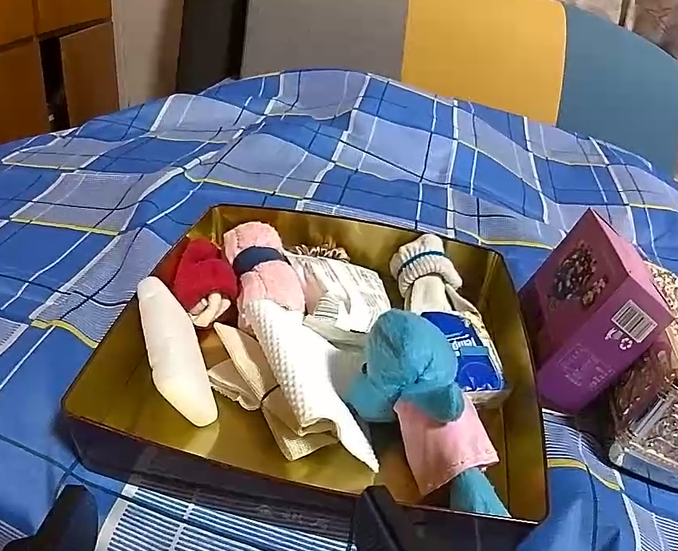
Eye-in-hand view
<question>With pixel [318, 514] as zero, what's the depth of pixel [217, 153] (meters)?</question>
<answer>approx. 0.430 metres</answer>
<question>Need depth of pixel [109, 262] from the camera. In meters, please.</question>
<answer>approx. 0.441 metres</answer>
<question>Pixel [109, 262] is how far from pixel [635, 217] (meters)?</question>
<answer>approx. 0.811 metres</answer>
<question>Of the two, pixel [442, 420] and pixel [137, 160], which is closest to the camera?</question>
<answer>pixel [442, 420]</answer>
<question>Report the depth value at pixel [326, 173]. In meters, please.</question>
<answer>approx. 0.661 metres</answer>
<question>quick q: pixel [635, 217] under 0.56 metres from the cam?</question>
<answer>no</answer>
<question>How far are pixel [326, 173] and pixel [442, 420] from each other (meters)?</question>
<answer>approx. 0.466 metres</answer>
